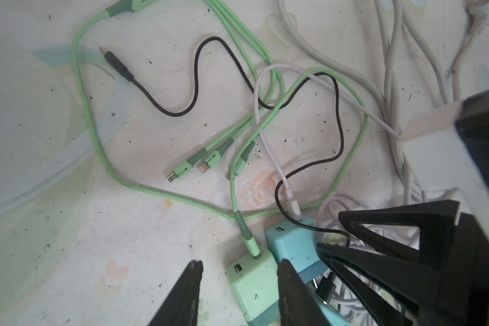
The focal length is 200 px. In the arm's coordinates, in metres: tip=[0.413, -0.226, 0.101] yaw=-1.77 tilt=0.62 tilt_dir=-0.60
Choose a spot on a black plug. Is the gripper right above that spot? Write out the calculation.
Black plug: pixel (110, 58)
Spot straight below the gripper: (211, 230)
Offset right in the picture: about -0.079 m
Offset up in the picture: about 0.128 m
Picture right, in the arm's axes = (cos(yaw), sin(yaw)) = (cos(-1.77), sin(-1.77)) = (-0.198, -0.980)
Picture up, in the arm's axes = (-sin(yaw), cos(yaw)) = (0.980, -0.198)
Move = offset right * picture right + offset up * picture up = -0.079 * (-0.198, -0.980) + 0.128 * (0.980, -0.198) = (0.141, 0.052) m
Target = tip + move = (0.413, -0.226) + (0.141, 0.052) = (0.554, -0.174) m
Distance to move = sqrt(0.141^2 + 0.052^2) = 0.150 m
Lined up (within 0.02 m)? 0.150 >= 0.02, so no
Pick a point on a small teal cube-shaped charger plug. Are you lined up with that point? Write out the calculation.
Small teal cube-shaped charger plug: pixel (292, 241)
Spot straight below the gripper: (211, 230)
Offset right in the picture: about 0.063 m
Offset up in the picture: about -0.007 m
Picture right, in the arm's axes = (cos(yaw), sin(yaw)) = (cos(-1.77), sin(-1.77)) = (-0.198, -0.980)
Picture up, in the arm's axes = (-sin(yaw), cos(yaw)) = (0.980, -0.198)
Move = offset right * picture right + offset up * picture up = 0.063 * (-0.198, -0.980) + (-0.007) * (0.980, -0.198) = (-0.019, -0.060) m
Target = tip + move = (0.413, -0.226) + (-0.019, -0.060) = (0.394, -0.286) m
Distance to move = sqrt((-0.019)^2 + (-0.060)^2) = 0.063 m
Lined up (within 0.02 m)? 0.063 >= 0.02, so no
